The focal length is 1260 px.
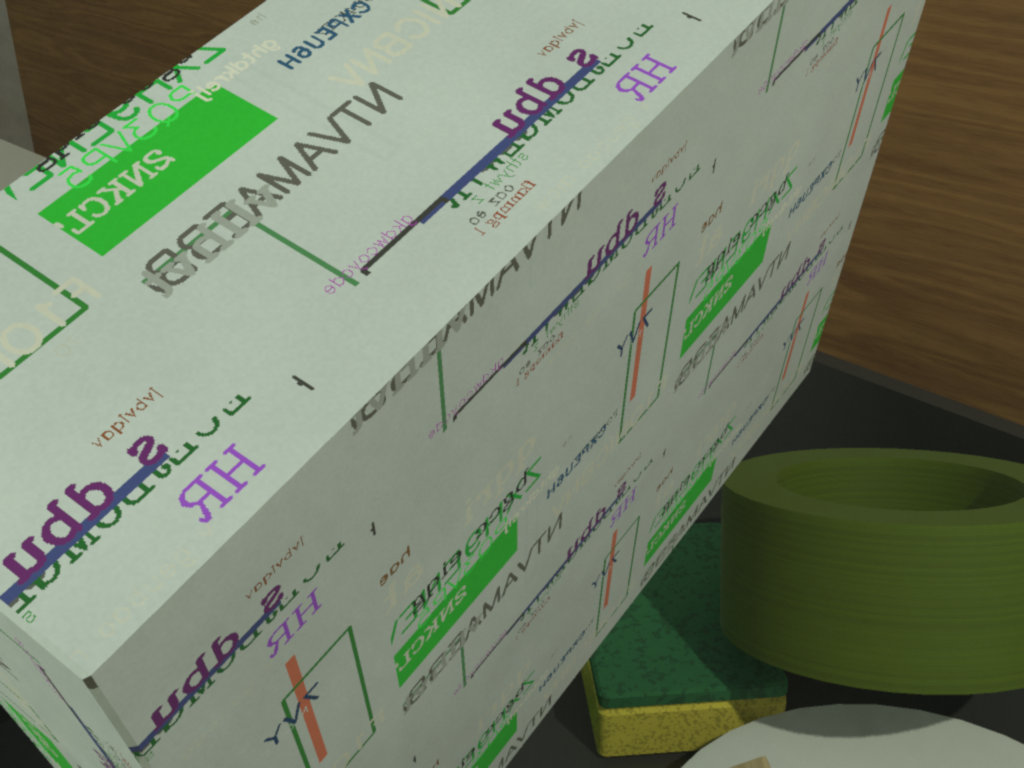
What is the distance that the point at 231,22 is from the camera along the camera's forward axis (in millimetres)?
1179

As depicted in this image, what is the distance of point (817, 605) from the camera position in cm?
35.8

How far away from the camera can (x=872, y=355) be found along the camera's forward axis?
80.1cm

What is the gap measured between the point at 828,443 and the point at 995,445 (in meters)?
0.072

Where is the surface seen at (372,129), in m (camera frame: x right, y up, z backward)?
(-0.019, 0.035, -0.175)

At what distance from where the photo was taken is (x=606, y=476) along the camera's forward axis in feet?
0.816

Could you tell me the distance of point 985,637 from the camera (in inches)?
13.66

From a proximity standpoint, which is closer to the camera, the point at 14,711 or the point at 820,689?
the point at 14,711

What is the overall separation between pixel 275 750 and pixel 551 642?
0.360ft

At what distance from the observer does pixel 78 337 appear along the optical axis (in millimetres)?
153

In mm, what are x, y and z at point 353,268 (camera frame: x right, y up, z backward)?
(-20, 15, -160)

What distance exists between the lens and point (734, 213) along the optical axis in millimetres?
231

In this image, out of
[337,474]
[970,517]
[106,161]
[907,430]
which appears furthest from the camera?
[907,430]

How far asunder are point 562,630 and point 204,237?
149mm

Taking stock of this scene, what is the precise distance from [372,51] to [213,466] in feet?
0.242

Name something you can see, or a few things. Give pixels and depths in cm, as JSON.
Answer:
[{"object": "sponge", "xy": [677, 663], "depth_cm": 40.5}]

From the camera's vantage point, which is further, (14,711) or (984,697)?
(984,697)

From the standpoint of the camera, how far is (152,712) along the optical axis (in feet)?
0.466
